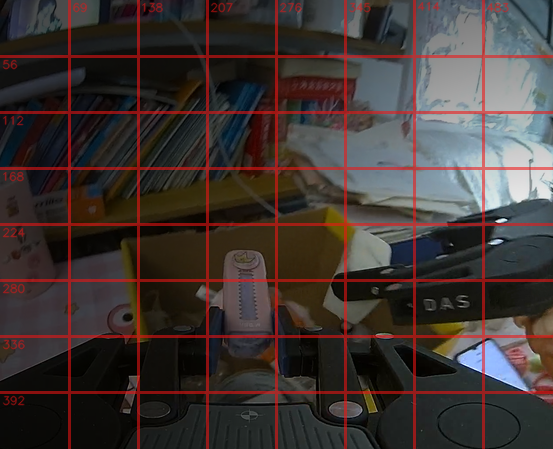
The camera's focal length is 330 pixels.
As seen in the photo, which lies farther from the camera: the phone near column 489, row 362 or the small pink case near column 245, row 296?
the phone
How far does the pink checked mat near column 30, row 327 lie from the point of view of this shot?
~30.6 cm
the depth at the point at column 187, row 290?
~34.1 cm
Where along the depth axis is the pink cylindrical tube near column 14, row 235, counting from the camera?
~30.2 cm
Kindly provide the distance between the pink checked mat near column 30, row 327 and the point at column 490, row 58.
~188.1 cm
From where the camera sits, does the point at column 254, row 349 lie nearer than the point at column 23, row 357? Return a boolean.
true
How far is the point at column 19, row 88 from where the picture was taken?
~27.9 cm
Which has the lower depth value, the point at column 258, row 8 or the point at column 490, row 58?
the point at column 258, row 8
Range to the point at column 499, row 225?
~16.1 cm
